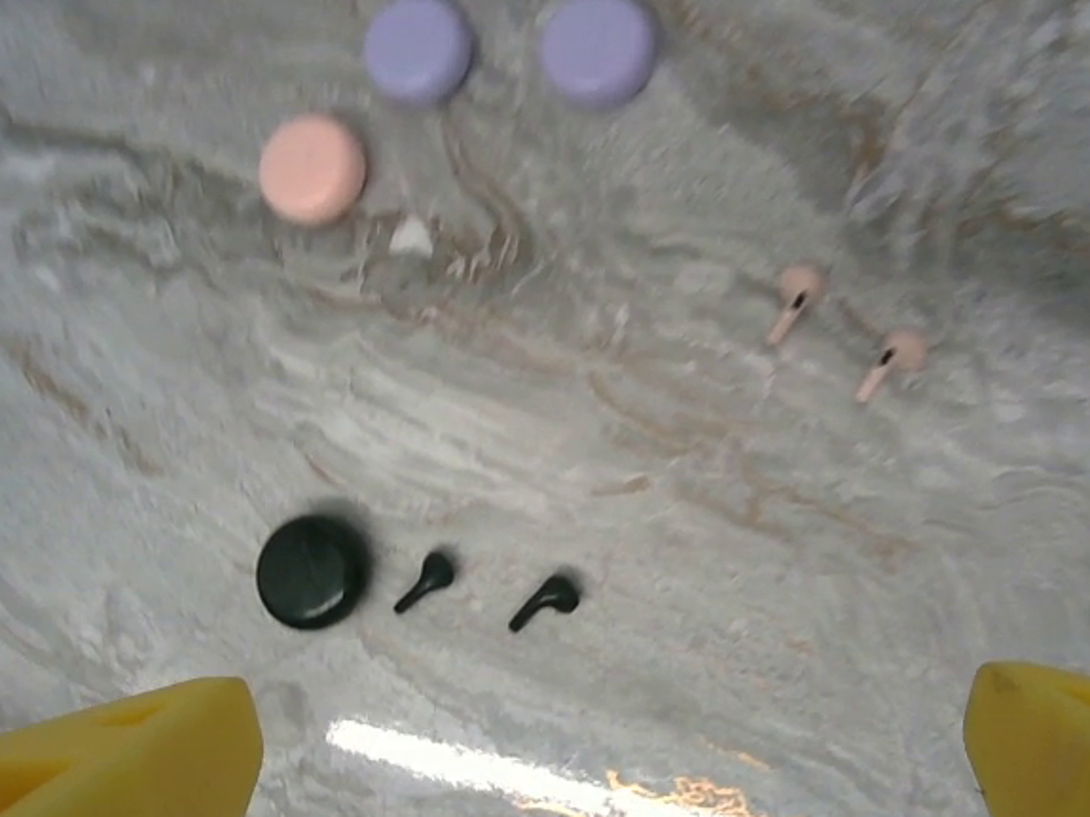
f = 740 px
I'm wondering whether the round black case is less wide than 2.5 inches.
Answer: yep
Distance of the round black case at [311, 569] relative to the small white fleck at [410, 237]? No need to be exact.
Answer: about 6 inches
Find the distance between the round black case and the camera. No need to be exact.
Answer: about 12 inches
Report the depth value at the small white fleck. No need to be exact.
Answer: about 13 inches
